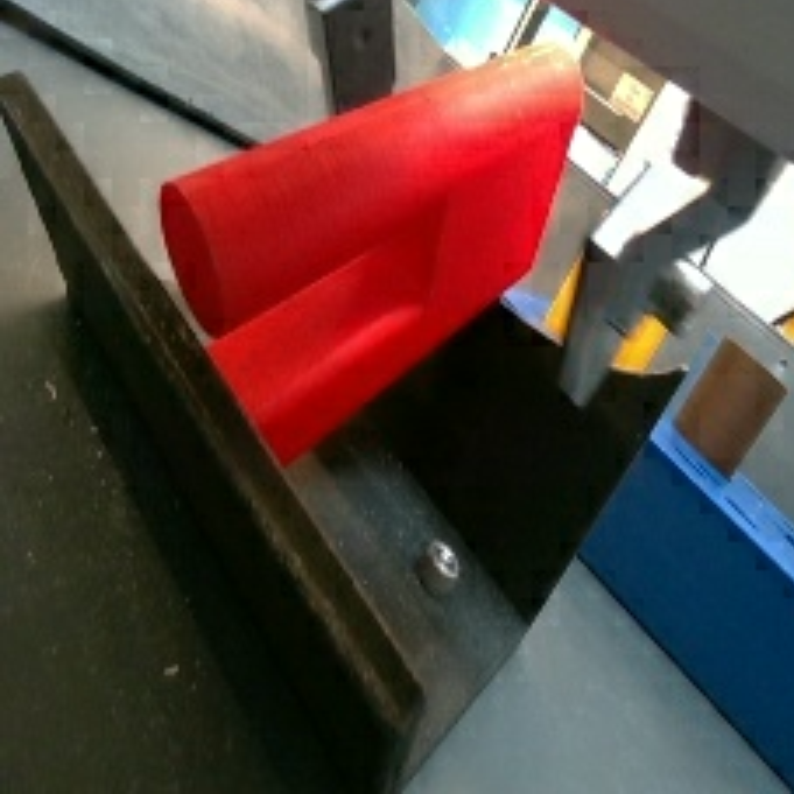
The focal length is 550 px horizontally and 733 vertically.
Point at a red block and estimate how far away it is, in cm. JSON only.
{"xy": [330, 257], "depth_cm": 9.4}
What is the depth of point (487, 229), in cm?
13.1
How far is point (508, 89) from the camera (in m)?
0.121
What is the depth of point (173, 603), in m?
0.095
